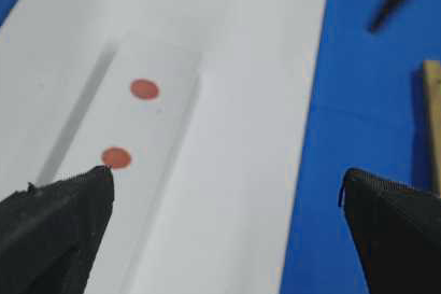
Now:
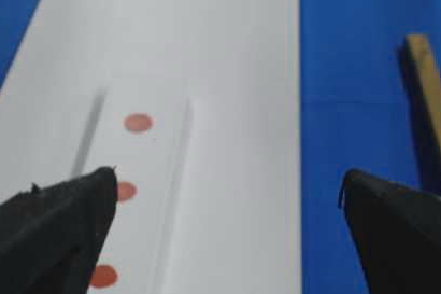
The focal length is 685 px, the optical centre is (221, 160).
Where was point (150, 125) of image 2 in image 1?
[156, 94]
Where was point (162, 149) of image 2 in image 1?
[165, 122]
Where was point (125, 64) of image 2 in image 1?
[139, 23]
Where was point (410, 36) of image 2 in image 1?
[428, 61]
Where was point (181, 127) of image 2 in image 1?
[186, 103]
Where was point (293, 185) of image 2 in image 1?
[287, 189]
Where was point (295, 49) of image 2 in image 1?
[313, 48]
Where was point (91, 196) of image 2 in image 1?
on the gripper
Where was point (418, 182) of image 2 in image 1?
hidden
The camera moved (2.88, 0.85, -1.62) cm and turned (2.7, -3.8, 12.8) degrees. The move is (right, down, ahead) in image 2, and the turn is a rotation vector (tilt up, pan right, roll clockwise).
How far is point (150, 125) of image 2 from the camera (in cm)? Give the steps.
In image 1: (156, 94)
Lens distortion: small
Corrected for the turn = (156, 94) rotated by (-2.7, 3.8, -12.8) degrees = (192, 137)
Parallax in x = 192 - 150 = 42 px
Pixels from centre = 192 - 221 = -29 px
Depth = (focal length · move right - pixels from centre · move ahead) / parallax = (685 · 2.88 - (-29) · (-1.62)) / 42 = (1972.8 - 46.98) / 42 = 1925.82 / 42 = 45.9 cm
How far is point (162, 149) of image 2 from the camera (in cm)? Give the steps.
In image 1: (165, 122)
Lens distortion: small
Corrected for the turn = (165, 122) rotated by (-2.7, 3.8, -12.8) degrees = (207, 162)
Parallax in x = 207 - 162 = 45 px
Pixels from centre = 207 - 221 = -14 px
Depth = (focal length · move right - pixels from centre · move ahead) / parallax = (685 · 2.88 - (-14) · (-1.62)) / 45 = (1972.8 - 22.68) / 45 = 1950.12 / 45 = 43.3 cm
